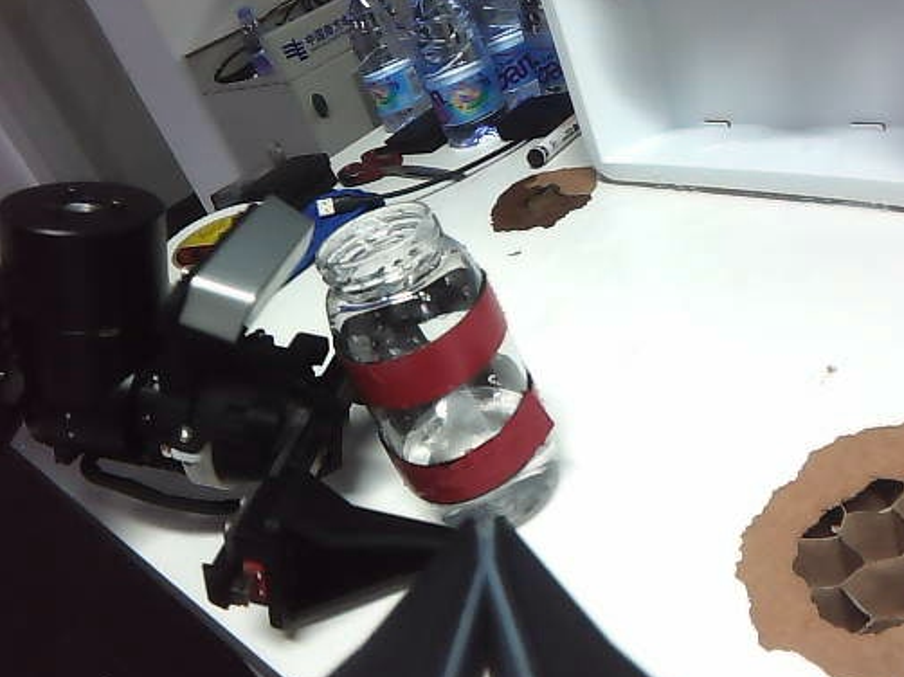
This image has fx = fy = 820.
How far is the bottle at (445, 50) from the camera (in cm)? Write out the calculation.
Real size ≈ 5.9 cm
Edges: (420, 61), (480, 36)
Size in the image = sqrt((480 - 420)^2 + (61 - 36)^2) = 65 px
Depth = focal length * real size / size in the image = 820 * 5.9 / 65 = 74.4 cm
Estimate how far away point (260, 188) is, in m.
0.723
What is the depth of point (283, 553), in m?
0.297
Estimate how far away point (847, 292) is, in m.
0.370
